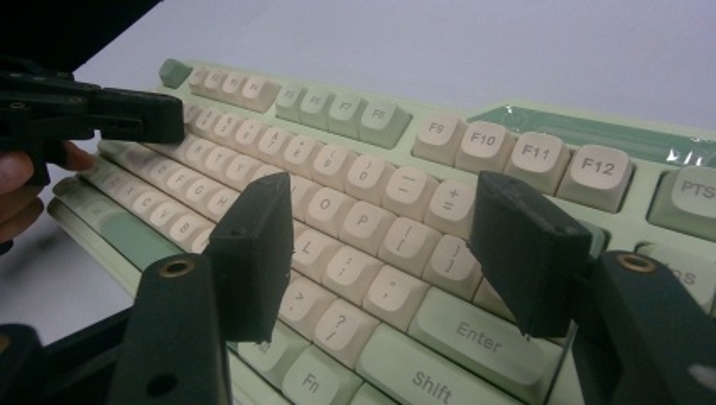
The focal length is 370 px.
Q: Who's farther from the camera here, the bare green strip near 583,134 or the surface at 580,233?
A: the bare green strip near 583,134
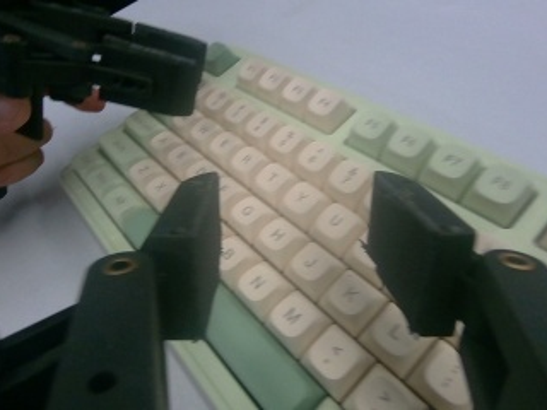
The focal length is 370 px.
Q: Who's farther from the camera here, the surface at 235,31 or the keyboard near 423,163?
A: the surface at 235,31
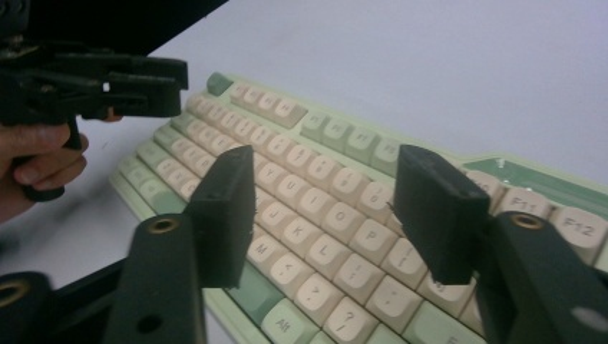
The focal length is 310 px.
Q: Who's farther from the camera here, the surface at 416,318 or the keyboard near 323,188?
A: the keyboard near 323,188
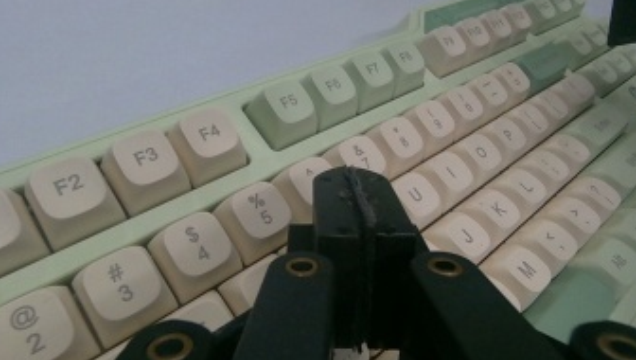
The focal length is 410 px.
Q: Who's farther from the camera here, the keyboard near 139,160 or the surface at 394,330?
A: the keyboard near 139,160
